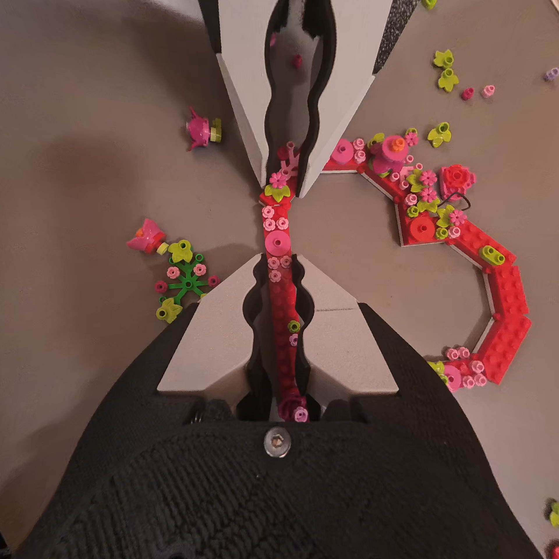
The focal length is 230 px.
### Which is more close to camera, the pink tulip at pixel x=145, y=237 or pixel x=214, y=149?
The pink tulip at pixel x=145, y=237

### Give me the range from the camera to pixel x=354, y=302.
0.095 metres

### Tell me the distance from the viewpoint to pixel x=194, y=331.
0.082 metres

